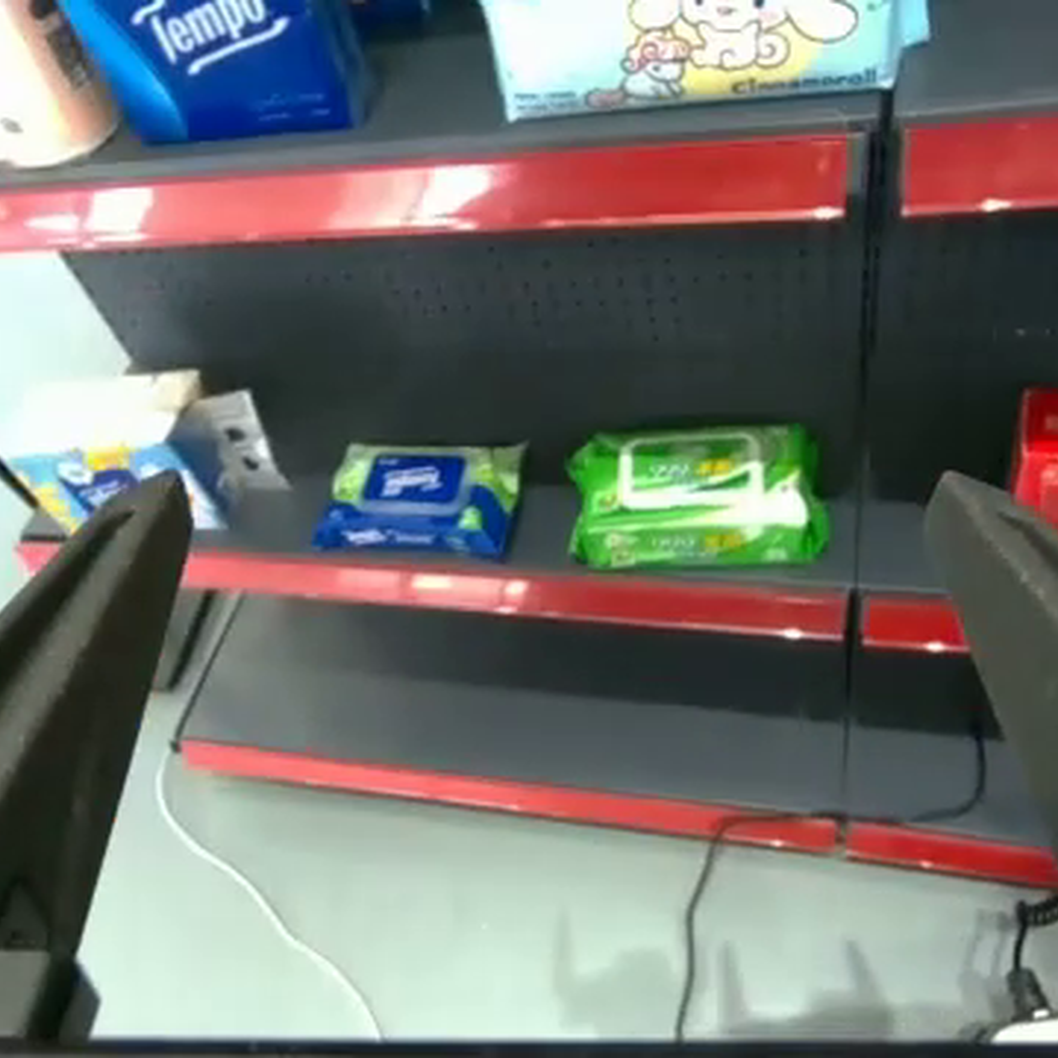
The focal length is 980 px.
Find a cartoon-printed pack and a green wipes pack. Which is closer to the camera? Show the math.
Cartoon-printed pack: at (595, 54), depth: about 49.9 cm
Green wipes pack: at (692, 495), depth: about 77.4 cm
Depths: 49.9 < 77.4
Closer: cartoon-printed pack
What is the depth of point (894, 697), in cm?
106.9
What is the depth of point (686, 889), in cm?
108.1
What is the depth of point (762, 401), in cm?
84.2
